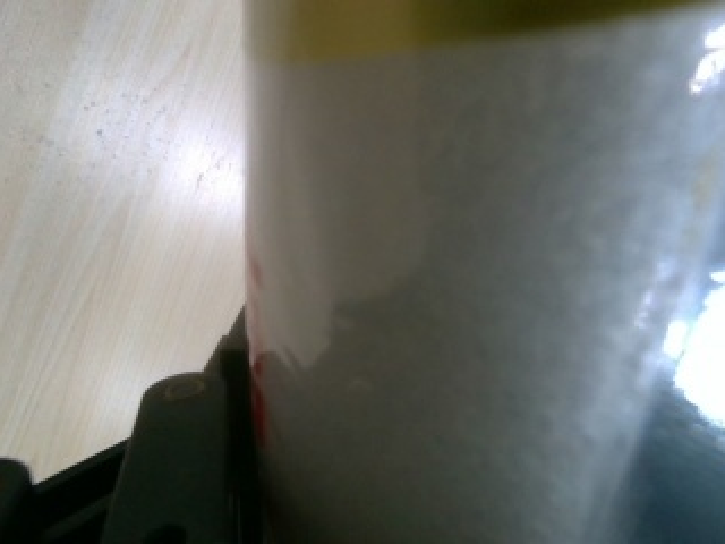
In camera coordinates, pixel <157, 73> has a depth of 25.0 centimeters.
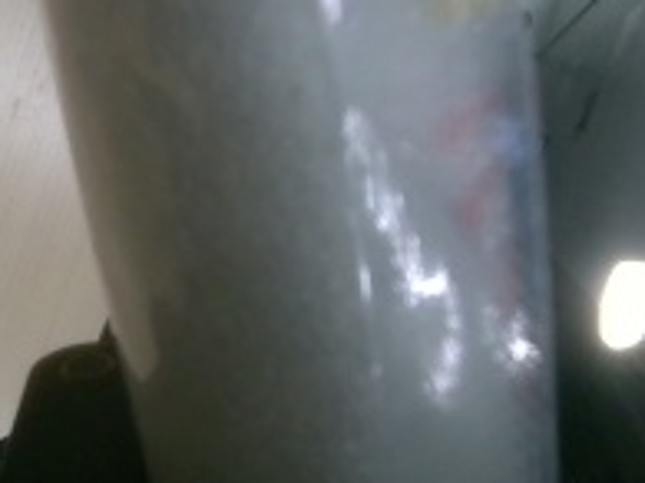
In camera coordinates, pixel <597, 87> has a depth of 297.7 centimeters.
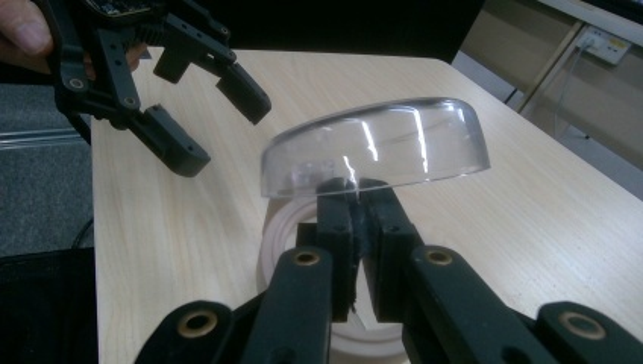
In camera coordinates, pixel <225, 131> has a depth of 33.2 centimeters.
